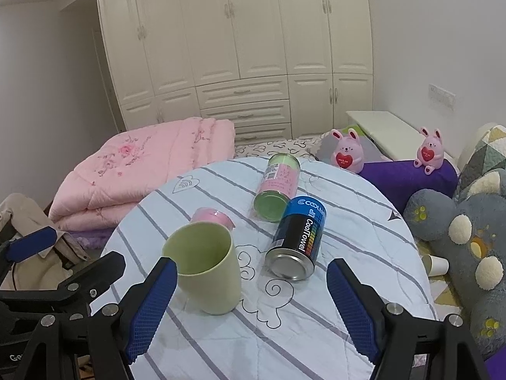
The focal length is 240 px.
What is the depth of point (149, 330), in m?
0.080
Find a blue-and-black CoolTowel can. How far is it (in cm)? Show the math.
Pixel: (298, 241)
Opposite edges: (275, 233), (320, 243)
Size in pixels = √((320 − 275)² + (243 − 233)²) = 46 px
Real size ≈ 6.0 cm
Distance from the camera = focal length × real size ÷ size in pixels = 240 × 6.0 ÷ 46 = 31.3 cm
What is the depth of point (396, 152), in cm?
103.9
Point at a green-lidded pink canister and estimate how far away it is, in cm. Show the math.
Pixel: (278, 186)
Opposite edges: (261, 181), (295, 194)
Size in pixels = √((295 − 261)² + (194 − 181)²) = 36 px
Real size ≈ 6.1 cm
Distance from the camera = focal length × real size ÷ size in pixels = 240 × 6.1 ÷ 36 = 40.7 cm
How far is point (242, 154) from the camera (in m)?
1.626
